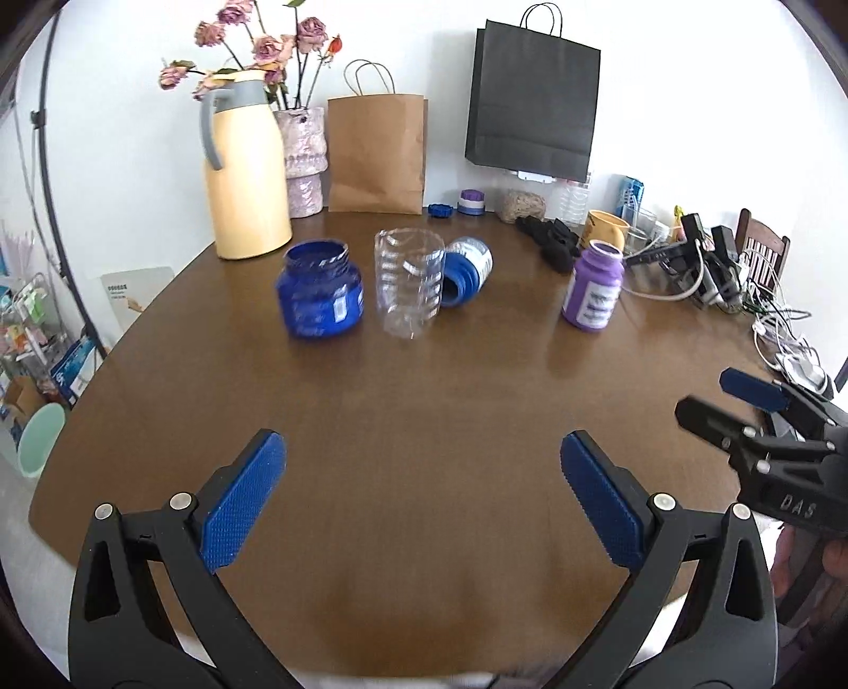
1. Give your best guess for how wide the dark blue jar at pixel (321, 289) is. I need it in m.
0.082 meters
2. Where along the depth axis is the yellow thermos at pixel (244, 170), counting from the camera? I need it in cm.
36.1 centimeters
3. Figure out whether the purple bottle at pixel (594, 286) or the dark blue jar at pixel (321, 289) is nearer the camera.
the dark blue jar
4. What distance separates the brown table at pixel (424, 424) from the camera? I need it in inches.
9.5 inches
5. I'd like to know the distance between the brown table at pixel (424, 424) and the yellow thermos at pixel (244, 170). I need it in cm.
40.7 centimeters
